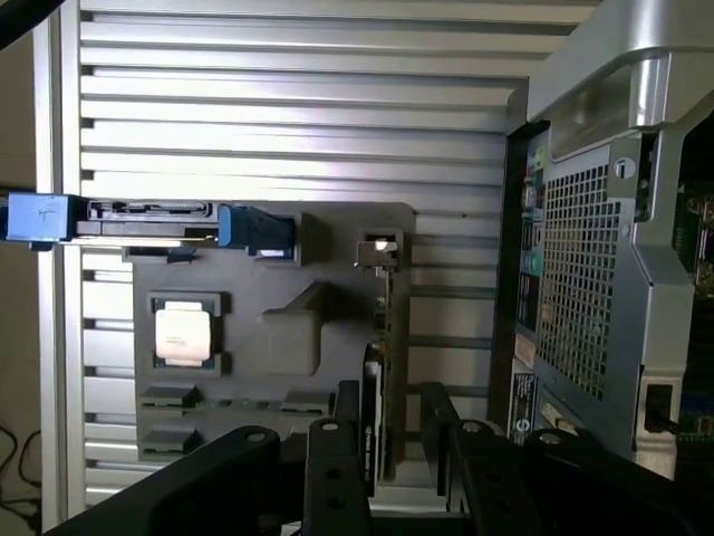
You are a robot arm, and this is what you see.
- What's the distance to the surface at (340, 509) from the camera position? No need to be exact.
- 3 inches.
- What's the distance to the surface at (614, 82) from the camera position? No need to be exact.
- 9 inches.
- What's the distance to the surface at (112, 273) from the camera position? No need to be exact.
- 14 inches.
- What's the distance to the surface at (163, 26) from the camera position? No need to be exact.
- 13 inches.
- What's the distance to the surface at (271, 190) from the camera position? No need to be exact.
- 14 inches.
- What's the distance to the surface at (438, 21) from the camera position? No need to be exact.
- 13 inches.
